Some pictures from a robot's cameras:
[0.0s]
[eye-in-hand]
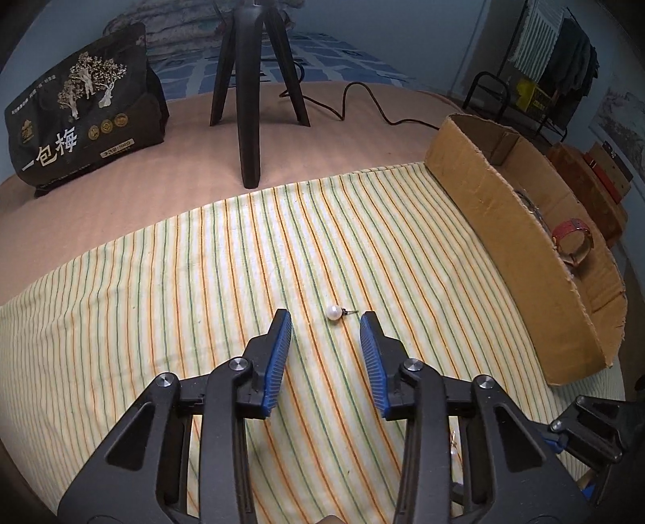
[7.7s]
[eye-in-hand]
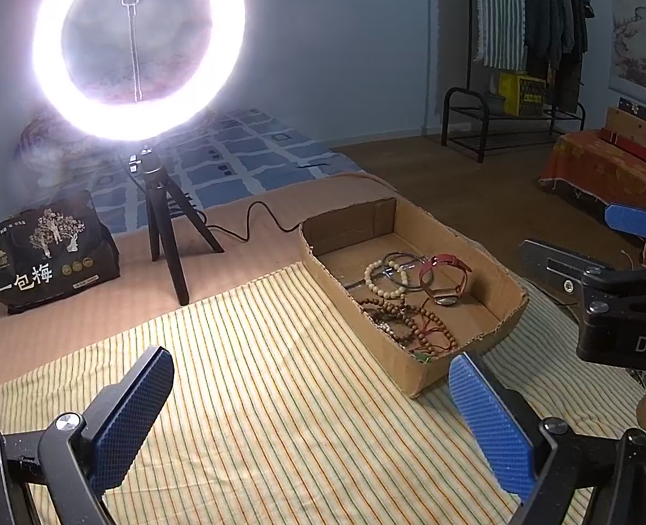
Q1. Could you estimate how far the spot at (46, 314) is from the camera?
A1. 0.398 meters

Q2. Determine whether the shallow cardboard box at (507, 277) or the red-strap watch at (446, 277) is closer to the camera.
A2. The shallow cardboard box

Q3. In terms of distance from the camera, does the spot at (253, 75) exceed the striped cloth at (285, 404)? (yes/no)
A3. Yes

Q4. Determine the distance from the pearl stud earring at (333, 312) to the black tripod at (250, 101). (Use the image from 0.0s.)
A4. 0.166 meters

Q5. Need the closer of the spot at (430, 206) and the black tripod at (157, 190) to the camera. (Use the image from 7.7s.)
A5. The black tripod at (157, 190)

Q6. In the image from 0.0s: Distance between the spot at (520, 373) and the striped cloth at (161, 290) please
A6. 0.256 meters

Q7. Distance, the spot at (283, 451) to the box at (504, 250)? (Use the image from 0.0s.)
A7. 0.202 meters

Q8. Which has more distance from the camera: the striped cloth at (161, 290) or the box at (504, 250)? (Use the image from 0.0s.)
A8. The box

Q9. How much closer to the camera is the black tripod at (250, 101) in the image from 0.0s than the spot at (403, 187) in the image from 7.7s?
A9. 1.328 meters

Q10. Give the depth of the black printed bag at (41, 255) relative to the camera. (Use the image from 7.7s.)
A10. 0.390 meters

